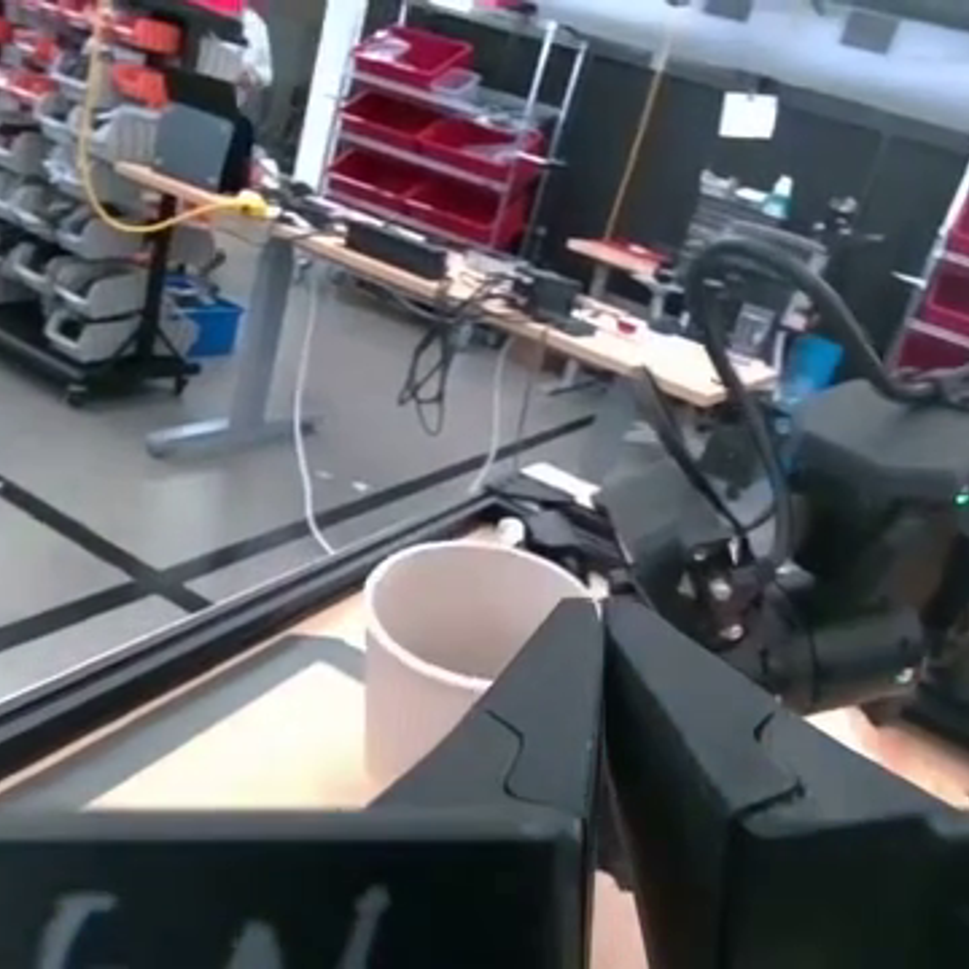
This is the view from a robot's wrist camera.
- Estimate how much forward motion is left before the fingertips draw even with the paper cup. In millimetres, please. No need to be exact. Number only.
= 232
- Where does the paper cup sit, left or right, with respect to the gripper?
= left
